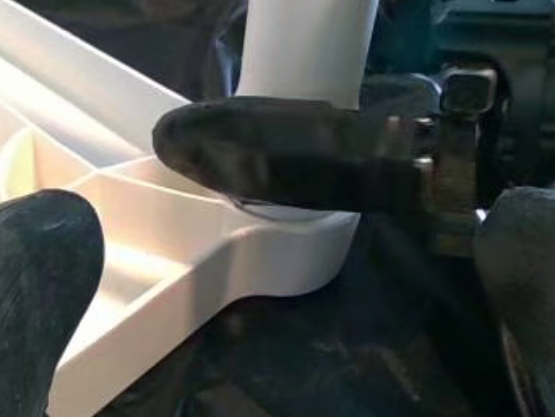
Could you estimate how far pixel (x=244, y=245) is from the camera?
20.0 cm

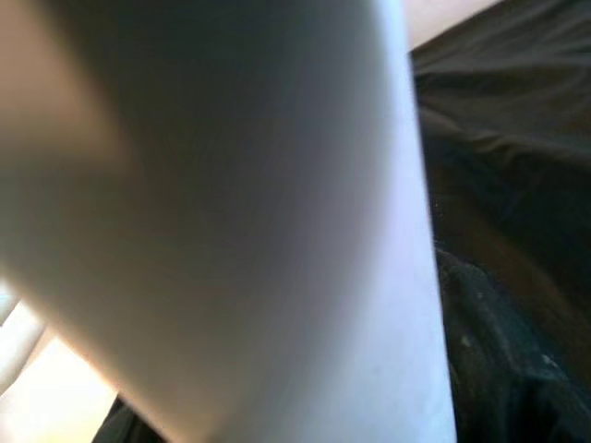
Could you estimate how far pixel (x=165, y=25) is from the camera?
5.6 cm

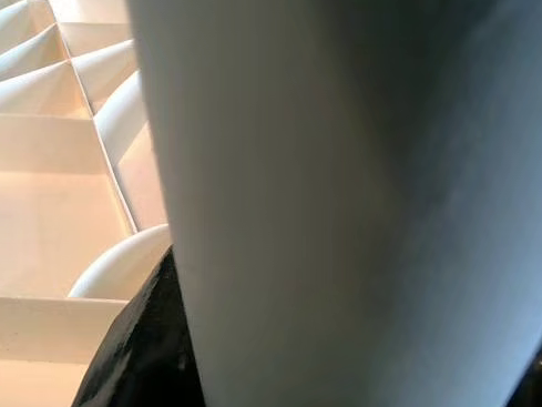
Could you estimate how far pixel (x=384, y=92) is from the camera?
4.4 cm

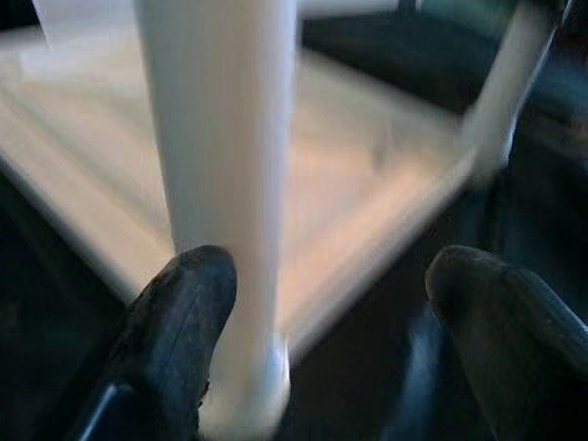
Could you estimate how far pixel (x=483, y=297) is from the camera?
7.9 cm

